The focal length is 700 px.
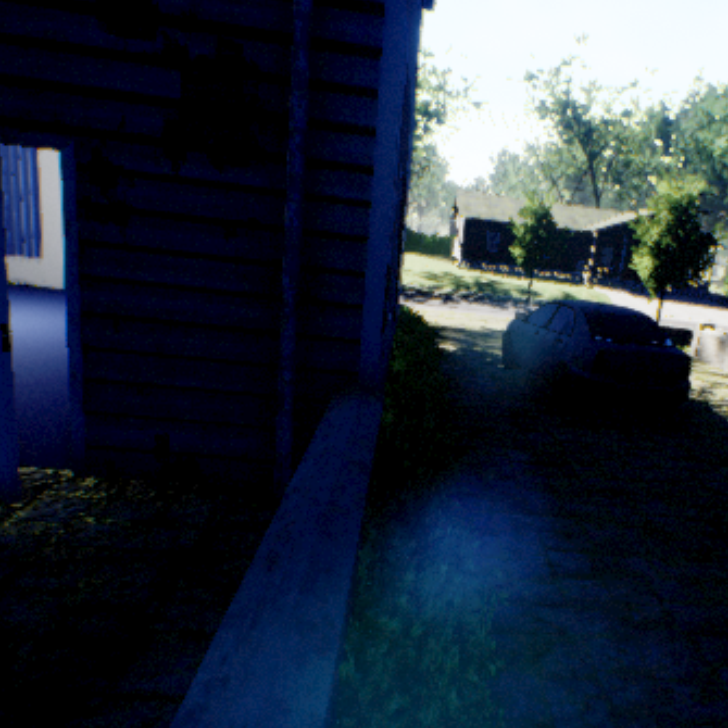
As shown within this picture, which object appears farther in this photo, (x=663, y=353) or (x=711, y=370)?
(x=711, y=370)

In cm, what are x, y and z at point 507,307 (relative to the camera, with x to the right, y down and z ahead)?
(804, -305, 3799)

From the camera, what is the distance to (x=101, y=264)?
511cm

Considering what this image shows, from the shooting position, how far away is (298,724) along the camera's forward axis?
1662mm

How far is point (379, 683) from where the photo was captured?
286 cm

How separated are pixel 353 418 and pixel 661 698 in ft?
8.14

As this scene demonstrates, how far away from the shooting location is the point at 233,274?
5052mm

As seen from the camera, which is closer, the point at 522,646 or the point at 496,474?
the point at 522,646

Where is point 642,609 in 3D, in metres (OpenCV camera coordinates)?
(2.03, 1.80, 4.69)

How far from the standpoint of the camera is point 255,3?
4.73 meters

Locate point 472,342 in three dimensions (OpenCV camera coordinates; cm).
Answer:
(275, -50, 1709)

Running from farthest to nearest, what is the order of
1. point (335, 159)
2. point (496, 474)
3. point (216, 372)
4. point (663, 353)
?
point (663, 353)
point (496, 474)
point (216, 372)
point (335, 159)

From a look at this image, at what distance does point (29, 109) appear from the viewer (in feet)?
16.3

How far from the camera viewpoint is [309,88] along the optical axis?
15.7 ft

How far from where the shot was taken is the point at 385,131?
479cm

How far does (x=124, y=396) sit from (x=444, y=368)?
8.73 m

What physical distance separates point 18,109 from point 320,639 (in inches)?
167

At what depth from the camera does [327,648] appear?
6.56 feet

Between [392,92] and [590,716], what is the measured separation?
4.02 metres

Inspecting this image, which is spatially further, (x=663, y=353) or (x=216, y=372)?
(x=663, y=353)

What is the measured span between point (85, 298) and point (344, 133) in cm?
206

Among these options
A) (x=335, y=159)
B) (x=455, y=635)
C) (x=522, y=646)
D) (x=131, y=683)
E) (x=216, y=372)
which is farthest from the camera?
(x=216, y=372)

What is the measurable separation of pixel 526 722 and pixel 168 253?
3737 millimetres
